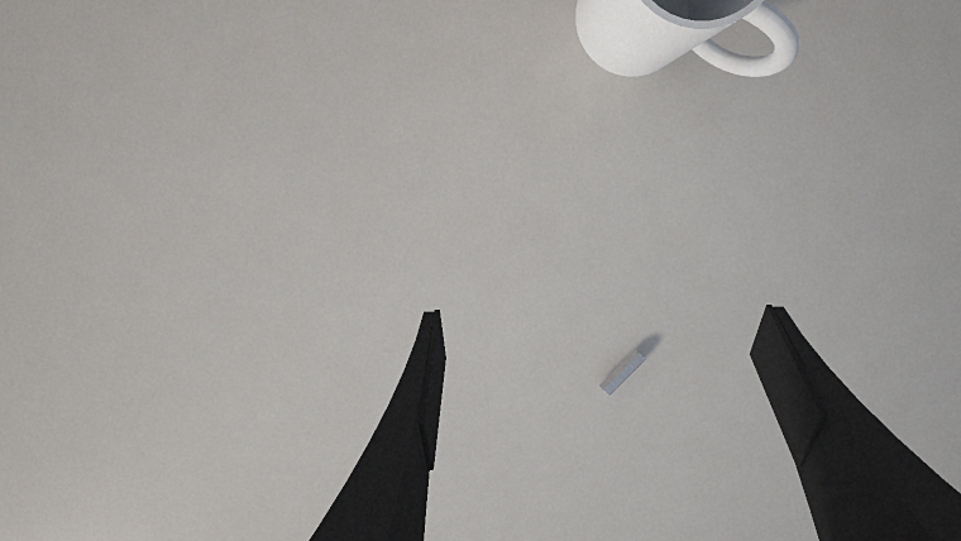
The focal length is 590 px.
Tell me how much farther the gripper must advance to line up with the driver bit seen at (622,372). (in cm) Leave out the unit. 14.5
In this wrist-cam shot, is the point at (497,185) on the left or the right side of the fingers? left
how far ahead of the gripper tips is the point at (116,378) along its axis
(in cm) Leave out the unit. 13.9
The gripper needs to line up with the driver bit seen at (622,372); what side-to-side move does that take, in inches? 1.9 to the right
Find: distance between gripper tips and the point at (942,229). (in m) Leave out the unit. 0.339
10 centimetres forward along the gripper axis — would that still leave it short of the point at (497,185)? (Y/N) Y
